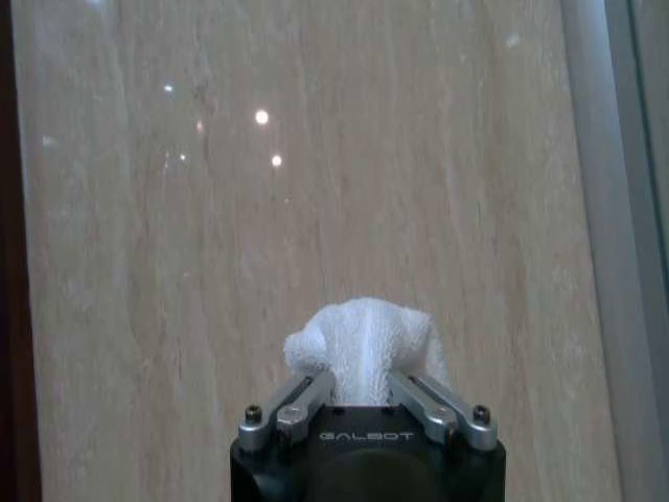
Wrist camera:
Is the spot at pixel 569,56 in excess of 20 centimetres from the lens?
yes
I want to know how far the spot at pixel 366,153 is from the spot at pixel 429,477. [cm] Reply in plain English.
Approximately 22.1 centimetres.
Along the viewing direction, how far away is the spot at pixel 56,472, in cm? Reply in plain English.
It's roughly 26.5 centimetres from the lens.
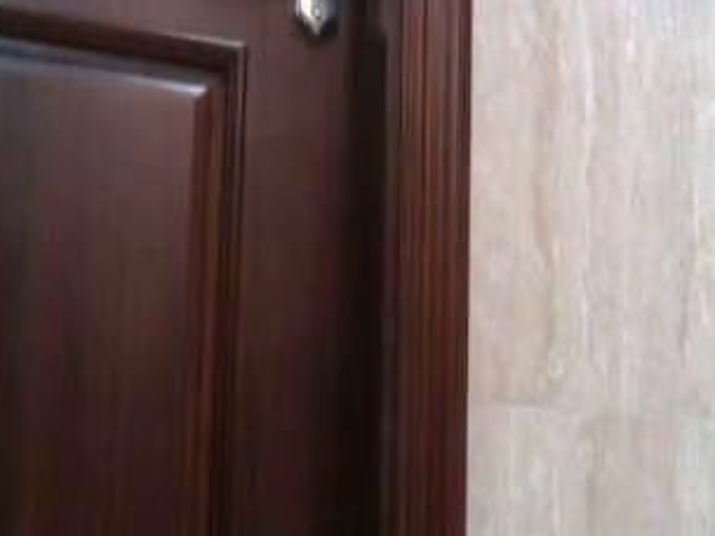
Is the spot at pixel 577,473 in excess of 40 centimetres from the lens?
yes
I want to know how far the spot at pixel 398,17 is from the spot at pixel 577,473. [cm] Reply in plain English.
Approximately 36.4 centimetres.
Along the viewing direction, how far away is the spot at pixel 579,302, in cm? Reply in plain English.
It's roughly 74.5 centimetres from the lens.
